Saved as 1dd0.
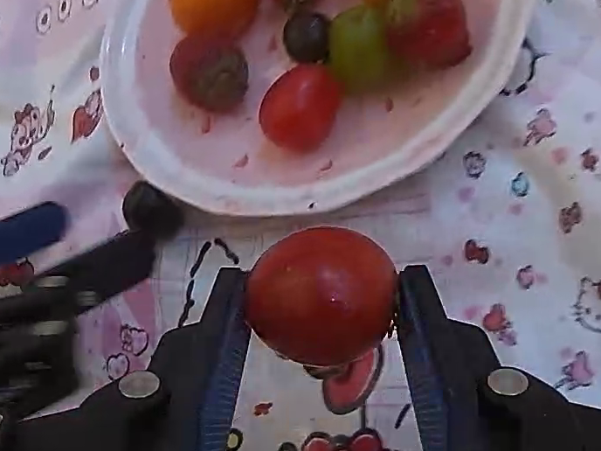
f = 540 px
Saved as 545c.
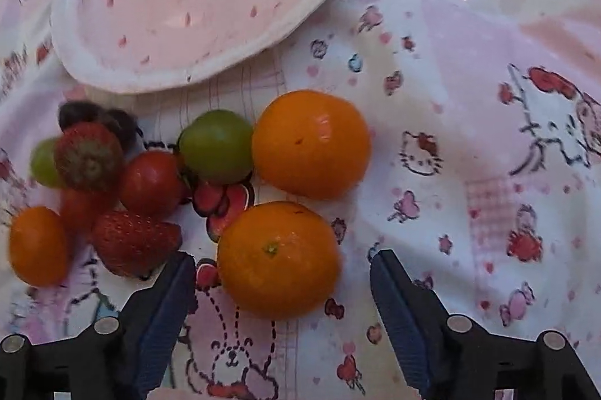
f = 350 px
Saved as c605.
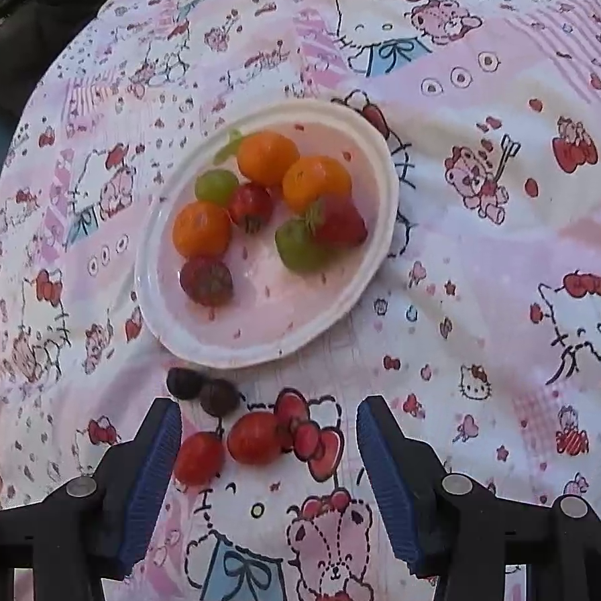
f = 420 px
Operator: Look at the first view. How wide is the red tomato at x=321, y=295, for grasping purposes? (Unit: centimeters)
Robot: 3.1 cm.
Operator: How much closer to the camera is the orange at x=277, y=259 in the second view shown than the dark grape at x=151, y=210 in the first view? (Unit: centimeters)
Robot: 10.3 cm.
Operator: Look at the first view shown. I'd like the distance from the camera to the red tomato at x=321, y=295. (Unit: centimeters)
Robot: 10.3 cm.
